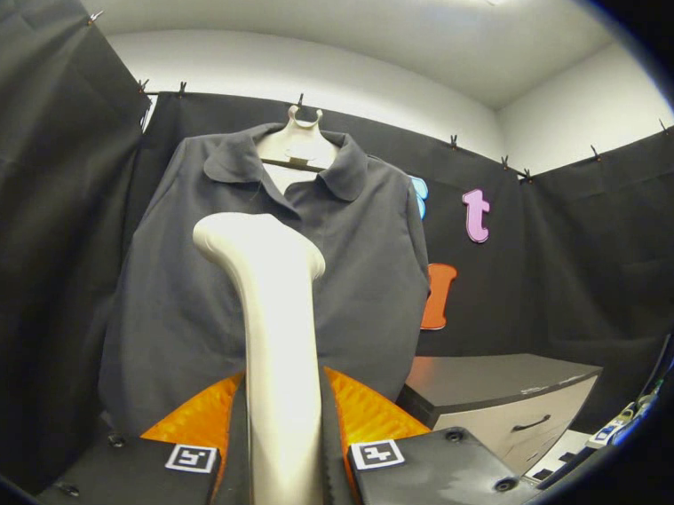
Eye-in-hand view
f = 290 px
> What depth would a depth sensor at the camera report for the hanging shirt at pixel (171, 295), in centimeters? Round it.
Roughly 32cm
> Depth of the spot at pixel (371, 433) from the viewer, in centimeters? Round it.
Roughly 8cm
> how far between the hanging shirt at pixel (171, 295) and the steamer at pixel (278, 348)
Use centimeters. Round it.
Roughly 27cm
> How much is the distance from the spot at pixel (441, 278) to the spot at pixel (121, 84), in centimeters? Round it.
Roughly 162cm
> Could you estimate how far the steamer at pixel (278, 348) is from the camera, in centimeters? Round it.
Roughly 12cm
